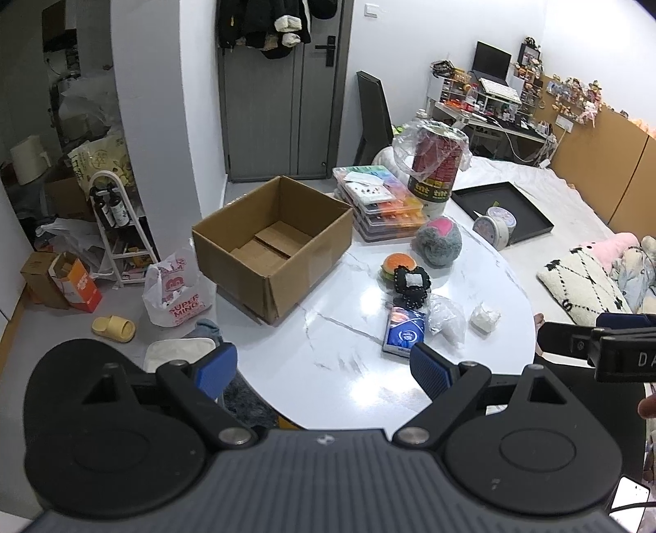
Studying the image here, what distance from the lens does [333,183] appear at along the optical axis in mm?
2130

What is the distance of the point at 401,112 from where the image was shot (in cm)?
187.2

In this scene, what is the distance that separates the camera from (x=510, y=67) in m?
1.62

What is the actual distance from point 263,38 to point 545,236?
5.650ft

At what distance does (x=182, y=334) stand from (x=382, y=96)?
59.90 inches

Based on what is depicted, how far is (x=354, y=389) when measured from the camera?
362 mm

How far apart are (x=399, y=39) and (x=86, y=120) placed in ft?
7.17

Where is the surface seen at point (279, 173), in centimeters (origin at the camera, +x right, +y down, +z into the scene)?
(-31.8, -72.0, 209.5)

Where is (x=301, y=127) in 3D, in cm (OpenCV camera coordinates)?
(-15.4, -97.6, 187.0)

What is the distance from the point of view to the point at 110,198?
3.091 feet

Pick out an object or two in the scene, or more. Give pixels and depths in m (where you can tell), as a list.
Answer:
- clear plastic bag [447,320]
- bag-covered red canister [435,168]: 0.524 m
- white crumpled wad [485,318]: 0.423 m
- white marble table [328,349]: 0.401 m
- blue tissue pack [404,332]: 0.401 m
- orange burger toy [398,265]: 0.463 m

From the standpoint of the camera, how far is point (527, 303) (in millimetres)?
486

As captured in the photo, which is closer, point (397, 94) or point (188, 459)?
point (188, 459)

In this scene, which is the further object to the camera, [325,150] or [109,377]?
[325,150]

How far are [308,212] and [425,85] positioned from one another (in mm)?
1842

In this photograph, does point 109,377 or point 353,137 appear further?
point 353,137

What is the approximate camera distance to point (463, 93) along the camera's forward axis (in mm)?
1635

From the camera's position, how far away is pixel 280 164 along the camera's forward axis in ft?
6.71
